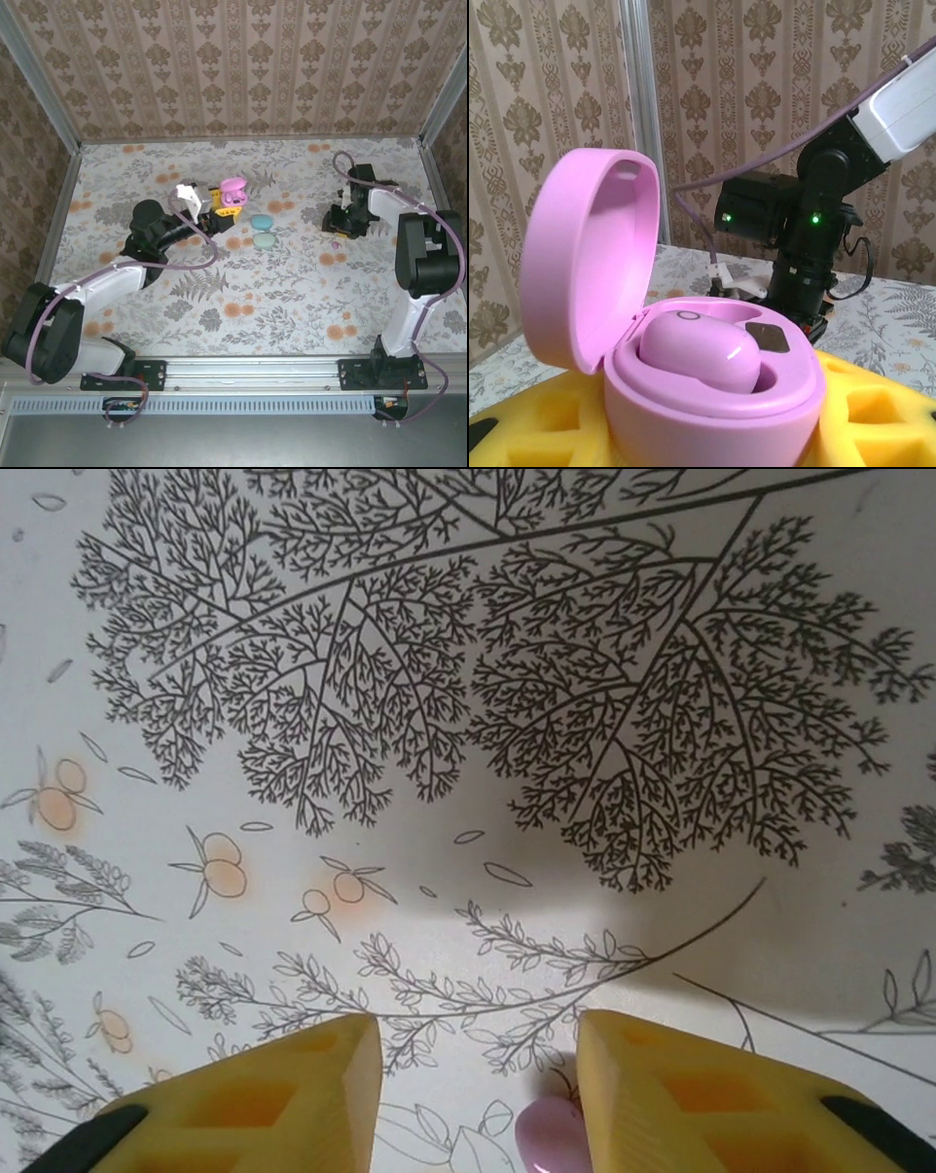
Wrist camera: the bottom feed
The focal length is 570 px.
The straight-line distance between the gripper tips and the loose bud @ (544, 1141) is 3.0 cm.
